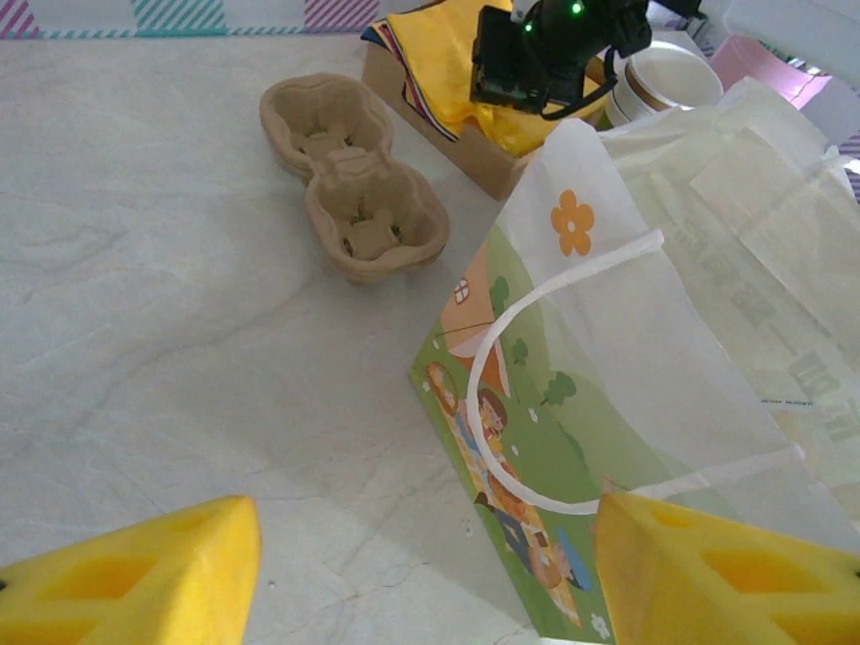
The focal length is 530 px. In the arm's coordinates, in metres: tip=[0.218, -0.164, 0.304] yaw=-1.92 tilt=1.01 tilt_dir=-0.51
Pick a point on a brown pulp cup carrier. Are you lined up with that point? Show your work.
Brown pulp cup carrier: pixel (356, 182)
Spot straight below the gripper: (314, 606)
Offset right in the picture ≈ 0.000 m
Offset up in the picture ≈ 0.309 m
Picture right, in the arm's axes = (cos(yaw), sin(yaw)) = (cos(-1.92), sin(-1.92)) = (-0.342, -0.940)
Picture up, in the arm's axes = (-sin(yaw), cos(yaw)) = (0.940, -0.342)
Move = offset right × picture right + offset up × picture up = 0.000 × (-0.342, -0.940) + 0.309 × (0.940, -0.342) = (0.290, -0.106) m
Goal = tip + move = (0.218, -0.164) + (0.290, -0.106) = (0.508, -0.270) m
Distance to move = √(0.290² + (-0.106)²) = 0.309 m
Lined up (within 0.02 m)? 0.309 ≥ 0.02, so no
